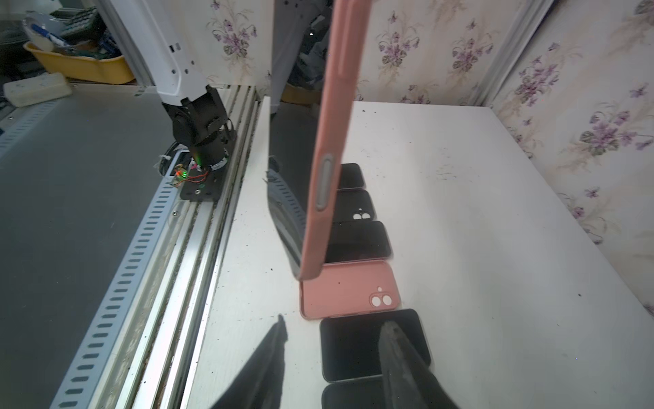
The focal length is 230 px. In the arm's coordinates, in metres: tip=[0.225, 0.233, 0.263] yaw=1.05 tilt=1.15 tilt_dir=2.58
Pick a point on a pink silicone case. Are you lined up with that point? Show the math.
Pink silicone case: at (330, 141)
Where the gripper would land if lowered straight down: (311, 378)
Gap right in the image ≈ -0.004 m
Gap up in the image ≈ 0.039 m
Image right, in the arm's axes = (cos(yaw), sin(yaw)) = (cos(1.05), sin(1.05)) = (0.498, 0.867)
Image up, in the arm's axes = (-sin(yaw), cos(yaw)) = (-0.867, 0.498)
Move = gap right × image right + gap up × image up = -0.004 × (0.498, 0.867) + 0.039 × (-0.867, 0.498) = (-0.036, 0.016) m
Goal = tip + move = (0.225, 0.233) + (-0.036, 0.016) = (0.189, 0.249) m
Distance to move = √((-0.036)² + 0.016²) = 0.039 m
Lined up (within 0.02 m)? 0.039 ≥ 0.02, so no
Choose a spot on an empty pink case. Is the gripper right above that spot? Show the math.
Empty pink case: at (348, 292)
Where the gripper would land if lowered straight down: (311, 378)
Gap right in the image ≈ 0.052 m
Gap up in the image ≈ 0.102 m
Image right, in the arm's axes = (cos(yaw), sin(yaw)) = (cos(1.05), sin(1.05)) = (0.498, 0.867)
Image up, in the arm's axes = (-sin(yaw), cos(yaw)) = (-0.867, 0.498)
Move = gap right × image right + gap up × image up = 0.052 × (0.498, 0.867) + 0.102 × (-0.867, 0.498) = (-0.063, 0.096) m
Goal = tip + move = (0.225, 0.233) + (-0.063, 0.096) = (0.162, 0.329) m
Distance to move = √((-0.063)² + 0.096²) = 0.115 m
Lined up (within 0.02 m)? 0.115 ≥ 0.02, so no
